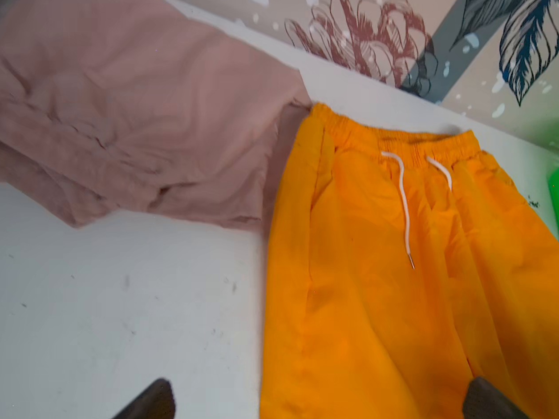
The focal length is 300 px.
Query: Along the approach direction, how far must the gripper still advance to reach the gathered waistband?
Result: 38.6 centimetres
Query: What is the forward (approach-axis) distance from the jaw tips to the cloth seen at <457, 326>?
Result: 21.6 centimetres
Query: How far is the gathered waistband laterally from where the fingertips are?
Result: right 15.2 centimetres
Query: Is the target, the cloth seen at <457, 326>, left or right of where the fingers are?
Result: right
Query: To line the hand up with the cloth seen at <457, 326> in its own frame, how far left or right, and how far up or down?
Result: right 17.8 centimetres, down 19.0 centimetres
